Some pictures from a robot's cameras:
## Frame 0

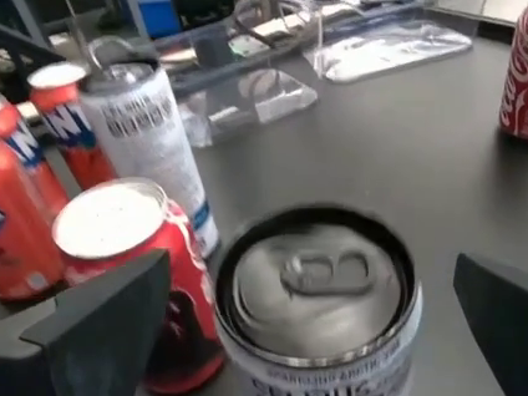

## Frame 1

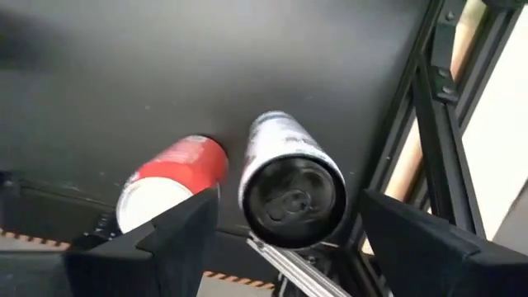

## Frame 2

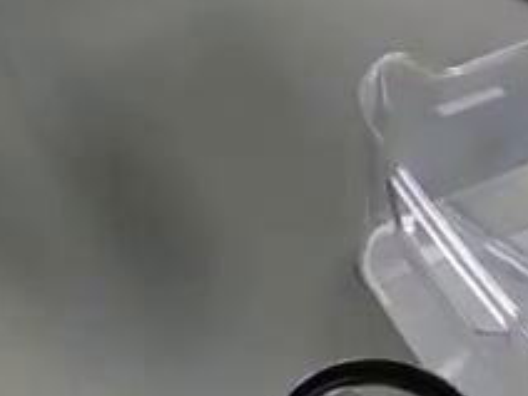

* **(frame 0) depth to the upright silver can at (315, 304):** 10.1 cm
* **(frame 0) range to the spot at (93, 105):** 24.3 cm
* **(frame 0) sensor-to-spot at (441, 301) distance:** 27.0 cm
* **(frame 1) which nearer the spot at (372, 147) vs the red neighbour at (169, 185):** the red neighbour at (169, 185)
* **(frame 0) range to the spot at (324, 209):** 12.7 cm
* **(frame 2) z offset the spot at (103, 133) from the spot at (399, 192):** 15.0 cm
